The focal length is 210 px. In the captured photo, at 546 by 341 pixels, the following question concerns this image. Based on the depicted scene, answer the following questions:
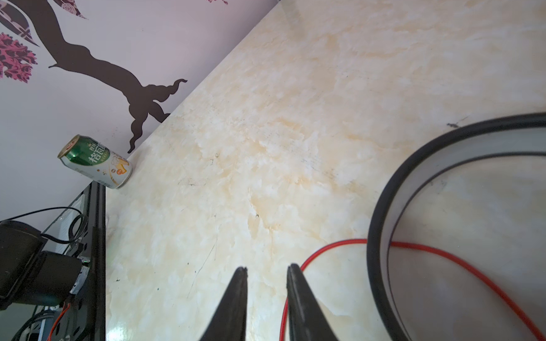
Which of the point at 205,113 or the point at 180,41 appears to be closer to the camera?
the point at 205,113

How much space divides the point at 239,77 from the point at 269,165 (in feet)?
0.88

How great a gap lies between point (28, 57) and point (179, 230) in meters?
0.49

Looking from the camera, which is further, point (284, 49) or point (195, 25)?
point (195, 25)

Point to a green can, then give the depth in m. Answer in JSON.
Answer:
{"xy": [94, 160], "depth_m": 0.398}

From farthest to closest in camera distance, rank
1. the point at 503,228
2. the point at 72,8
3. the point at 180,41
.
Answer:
1. the point at 180,41
2. the point at 72,8
3. the point at 503,228

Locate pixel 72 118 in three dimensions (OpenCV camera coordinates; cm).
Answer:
(-48.4, -11.8, 47.8)

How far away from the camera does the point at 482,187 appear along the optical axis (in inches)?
6.34

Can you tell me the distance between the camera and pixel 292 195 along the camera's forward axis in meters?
0.23

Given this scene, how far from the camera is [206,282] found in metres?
0.23

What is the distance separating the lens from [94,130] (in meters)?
0.51

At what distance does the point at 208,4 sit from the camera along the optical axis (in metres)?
0.54

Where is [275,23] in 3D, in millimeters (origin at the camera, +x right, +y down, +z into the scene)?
(7, -351, 508)

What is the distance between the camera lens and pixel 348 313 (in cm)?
16.2

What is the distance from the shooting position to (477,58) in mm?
212

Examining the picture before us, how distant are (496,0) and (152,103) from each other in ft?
2.22

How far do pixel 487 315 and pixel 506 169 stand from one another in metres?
0.10

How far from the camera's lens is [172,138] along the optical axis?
0.46 m
